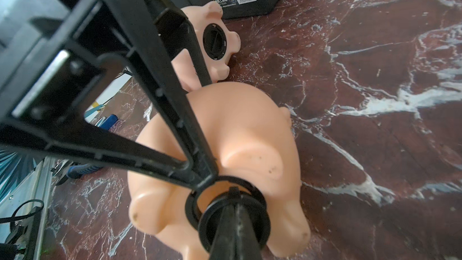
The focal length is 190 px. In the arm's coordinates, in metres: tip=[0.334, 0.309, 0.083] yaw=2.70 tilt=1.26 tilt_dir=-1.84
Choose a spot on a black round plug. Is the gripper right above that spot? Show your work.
Black round plug: at (210, 224)
Where the gripper would land: (279, 241)
Error right in the picture ≈ -0.009 m
Error up in the picture ≈ -0.005 m (measured parallel to the ground, though from here the point appears above the landing spot)
Picture right, in the arm's axes = (cos(yaw), sin(yaw)) = (cos(2.70), sin(2.70)) = (-0.904, 0.427)
Picture up, in the arm's axes = (-sin(yaw), cos(yaw)) = (-0.427, -0.904)
Move = error right × picture right + error up × picture up = -0.009 × (-0.904, 0.427) + (-0.005) × (-0.427, -0.904) = (0.010, 0.001) m
Target = tip + move = (0.334, 0.309) + (0.010, 0.001) = (0.344, 0.310) m
Length of the move = √(0.010² + 0.001²) = 0.010 m
Lined up (within 0.02 m)? 0.010 < 0.02, so yes
